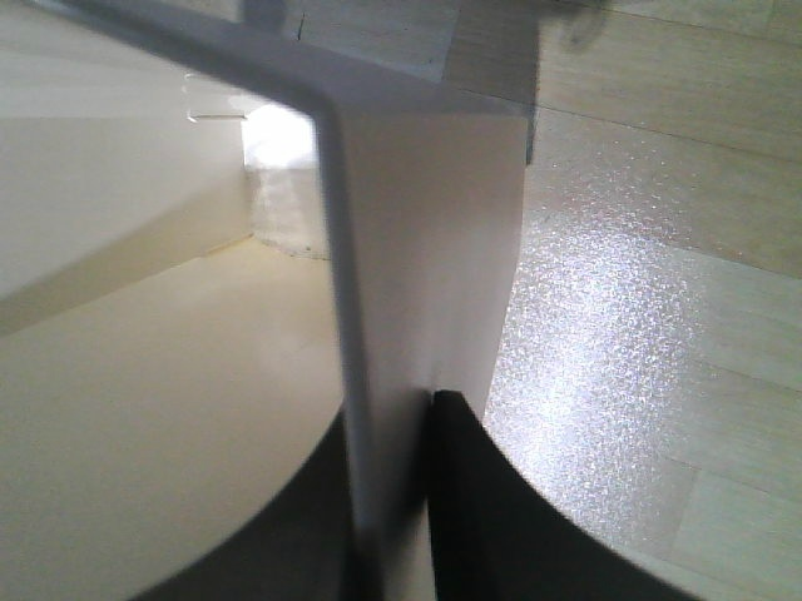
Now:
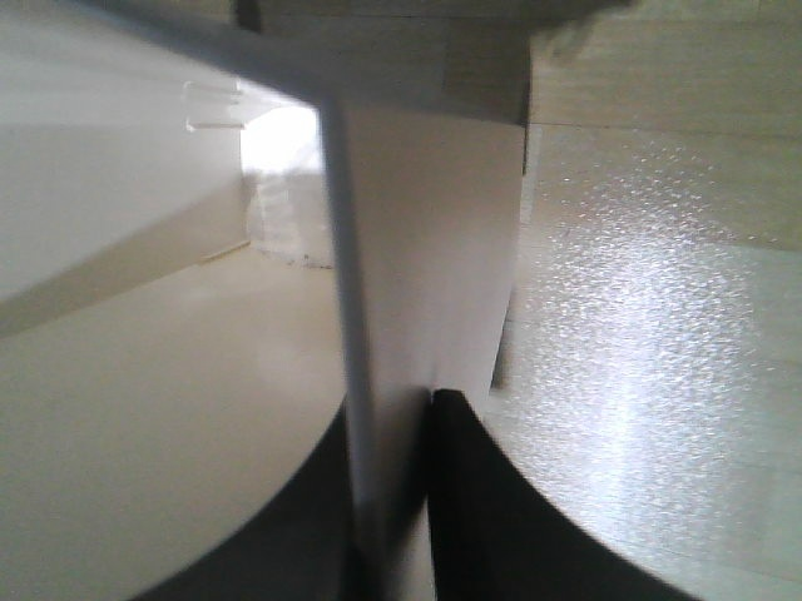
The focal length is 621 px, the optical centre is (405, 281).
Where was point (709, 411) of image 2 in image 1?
[650, 407]
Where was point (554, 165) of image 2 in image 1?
[542, 150]
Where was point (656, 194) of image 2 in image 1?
[637, 193]
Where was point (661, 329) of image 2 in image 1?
[619, 324]
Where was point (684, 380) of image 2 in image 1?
[632, 374]
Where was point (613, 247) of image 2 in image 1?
[589, 238]
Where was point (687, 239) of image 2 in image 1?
[659, 241]
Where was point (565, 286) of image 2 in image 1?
[536, 270]
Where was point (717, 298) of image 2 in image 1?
[677, 301]
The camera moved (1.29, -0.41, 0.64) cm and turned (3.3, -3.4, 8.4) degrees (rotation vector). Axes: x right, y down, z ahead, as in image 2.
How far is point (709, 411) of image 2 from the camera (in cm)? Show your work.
Match in image 1: (650, 407)
Lens distortion: small
Without the rotation = (650, 407) rotated by (-3.3, 3.4, -8.4) degrees = (716, 407)
Shift in x = 716 - 709 = 7 px, too small to triangulate
Depth ≈ 62.9 cm
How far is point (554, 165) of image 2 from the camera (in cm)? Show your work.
Match in image 1: (542, 150)
Lens distortion: small
Without the rotation = (542, 150) rotated by (-3.3, 3.4, -8.4) degrees = (561, 164)
Shift in x = 561 - 554 = 7 px, too small to triangulate
Depth ≈ 91.0 cm
